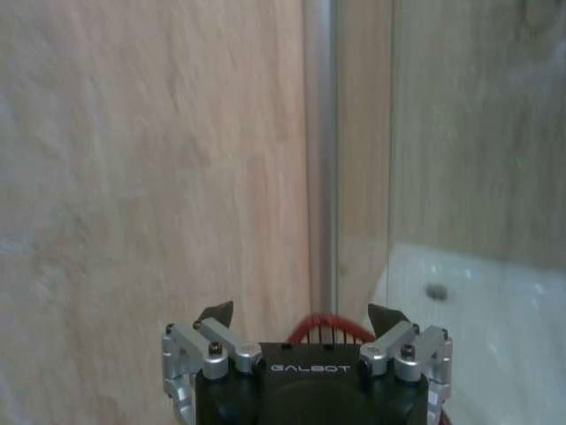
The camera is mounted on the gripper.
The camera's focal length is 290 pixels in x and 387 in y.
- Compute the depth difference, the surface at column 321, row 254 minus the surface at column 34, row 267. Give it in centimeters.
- Just about 31.5 cm.
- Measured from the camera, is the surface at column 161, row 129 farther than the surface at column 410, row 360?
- Yes
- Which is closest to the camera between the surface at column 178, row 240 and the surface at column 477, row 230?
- The surface at column 178, row 240, it seems.
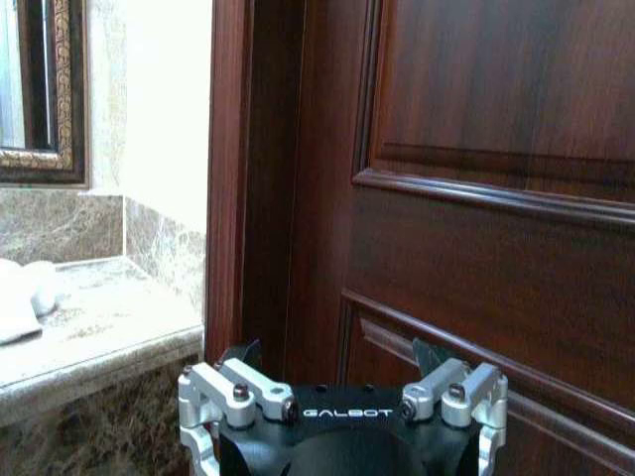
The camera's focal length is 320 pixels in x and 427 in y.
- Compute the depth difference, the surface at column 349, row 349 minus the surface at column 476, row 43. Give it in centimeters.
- Just about 13.3 cm.
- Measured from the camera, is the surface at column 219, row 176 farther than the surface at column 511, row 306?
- Yes
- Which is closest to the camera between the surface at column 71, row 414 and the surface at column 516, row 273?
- The surface at column 516, row 273, it seems.
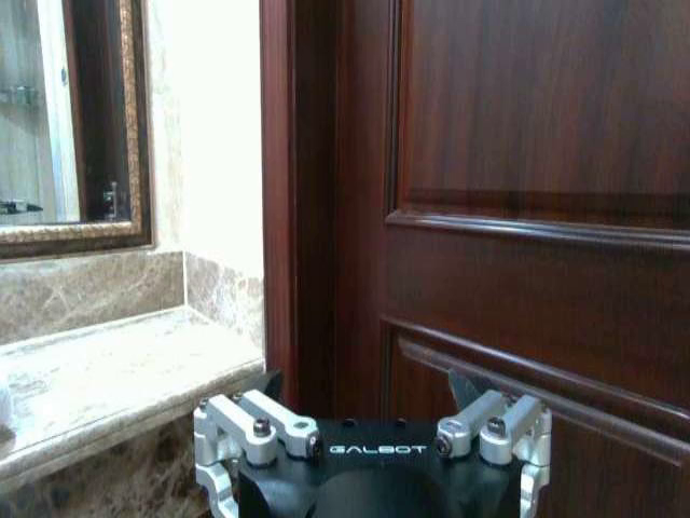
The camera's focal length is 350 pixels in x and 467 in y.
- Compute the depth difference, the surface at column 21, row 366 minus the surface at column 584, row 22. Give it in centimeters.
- Just about 22.3 cm.
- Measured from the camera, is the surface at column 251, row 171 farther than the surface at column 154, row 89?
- No
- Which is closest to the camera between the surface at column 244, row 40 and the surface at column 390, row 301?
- The surface at column 390, row 301, it seems.
